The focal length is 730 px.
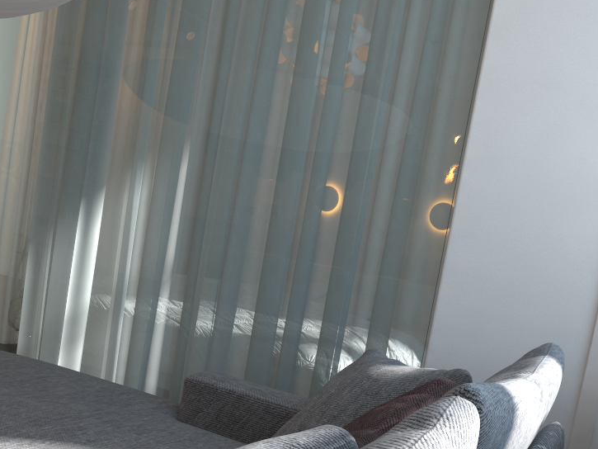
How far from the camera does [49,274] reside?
9.50ft

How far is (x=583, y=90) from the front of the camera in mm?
2036

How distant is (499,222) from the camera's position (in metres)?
2.11

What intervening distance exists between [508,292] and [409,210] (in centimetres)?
39

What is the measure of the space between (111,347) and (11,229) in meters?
0.70

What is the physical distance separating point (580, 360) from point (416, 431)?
1.39 m

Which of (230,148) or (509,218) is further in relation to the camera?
(230,148)

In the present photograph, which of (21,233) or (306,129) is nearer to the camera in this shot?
(306,129)

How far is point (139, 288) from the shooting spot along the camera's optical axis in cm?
269

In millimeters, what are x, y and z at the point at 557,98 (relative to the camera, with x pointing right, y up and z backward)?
(717, 345, -2065)

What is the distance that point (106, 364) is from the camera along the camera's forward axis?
274cm

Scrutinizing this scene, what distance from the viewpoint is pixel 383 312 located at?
2247 mm

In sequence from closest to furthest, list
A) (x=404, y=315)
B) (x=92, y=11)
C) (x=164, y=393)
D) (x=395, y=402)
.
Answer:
(x=395, y=402) < (x=404, y=315) < (x=164, y=393) < (x=92, y=11)

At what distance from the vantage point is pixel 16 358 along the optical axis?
250 cm

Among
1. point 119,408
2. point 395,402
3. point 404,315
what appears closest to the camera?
point 395,402

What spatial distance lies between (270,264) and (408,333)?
529 millimetres

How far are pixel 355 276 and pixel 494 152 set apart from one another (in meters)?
0.56

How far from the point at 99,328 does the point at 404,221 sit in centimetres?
127

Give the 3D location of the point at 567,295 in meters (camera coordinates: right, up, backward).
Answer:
(0.75, -0.19, -2.00)

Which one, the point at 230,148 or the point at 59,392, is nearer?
the point at 59,392

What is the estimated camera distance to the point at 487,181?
7.01ft

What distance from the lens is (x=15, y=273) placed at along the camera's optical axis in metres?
2.98

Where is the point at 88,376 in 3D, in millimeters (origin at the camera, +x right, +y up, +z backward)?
(-704, -508, -2407)
